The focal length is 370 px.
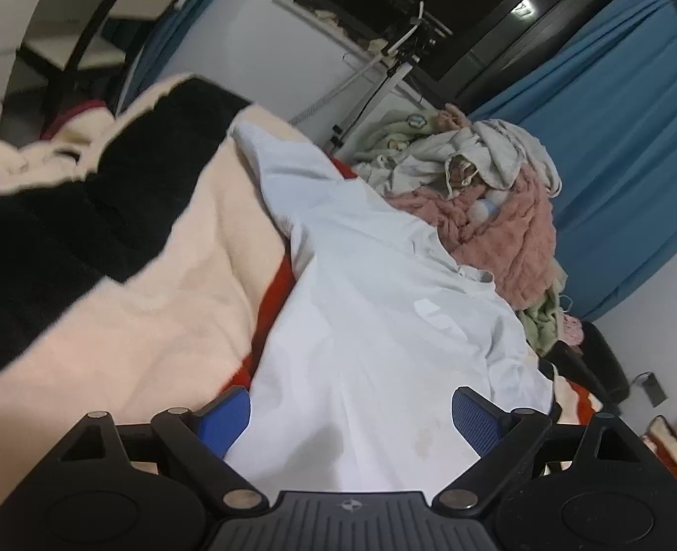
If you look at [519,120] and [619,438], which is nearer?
[619,438]

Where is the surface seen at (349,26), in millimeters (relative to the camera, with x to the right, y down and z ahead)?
(39, -1191, 1465)

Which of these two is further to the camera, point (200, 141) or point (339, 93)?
point (339, 93)

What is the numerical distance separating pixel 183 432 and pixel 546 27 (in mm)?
2083

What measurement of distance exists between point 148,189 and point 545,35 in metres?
1.959

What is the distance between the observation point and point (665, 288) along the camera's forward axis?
151.4 centimetres

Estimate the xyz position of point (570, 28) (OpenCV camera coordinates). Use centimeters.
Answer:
(114.3, -129.1, 127.2)

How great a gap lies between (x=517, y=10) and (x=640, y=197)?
1.162 meters

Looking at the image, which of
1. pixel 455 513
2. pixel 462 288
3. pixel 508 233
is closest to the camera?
pixel 455 513

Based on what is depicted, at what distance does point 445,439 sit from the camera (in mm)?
313

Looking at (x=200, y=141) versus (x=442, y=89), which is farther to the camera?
(x=442, y=89)

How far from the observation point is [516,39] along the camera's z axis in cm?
139.5

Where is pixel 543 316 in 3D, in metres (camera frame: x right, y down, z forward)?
(0.840, 0.158, 1.348)

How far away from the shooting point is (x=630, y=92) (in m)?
1.208

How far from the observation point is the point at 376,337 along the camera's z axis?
1.215 ft

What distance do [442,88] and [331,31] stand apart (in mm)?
599

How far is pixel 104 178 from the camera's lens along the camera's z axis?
23.7cm

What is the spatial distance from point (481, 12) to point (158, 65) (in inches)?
62.55

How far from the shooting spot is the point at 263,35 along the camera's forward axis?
4.689 ft

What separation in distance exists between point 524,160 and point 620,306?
1.327 m

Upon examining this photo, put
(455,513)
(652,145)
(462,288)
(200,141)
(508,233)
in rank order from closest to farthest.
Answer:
(455,513)
(200,141)
(462,288)
(508,233)
(652,145)

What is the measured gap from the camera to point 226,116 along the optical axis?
41.7cm

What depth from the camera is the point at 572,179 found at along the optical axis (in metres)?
1.517
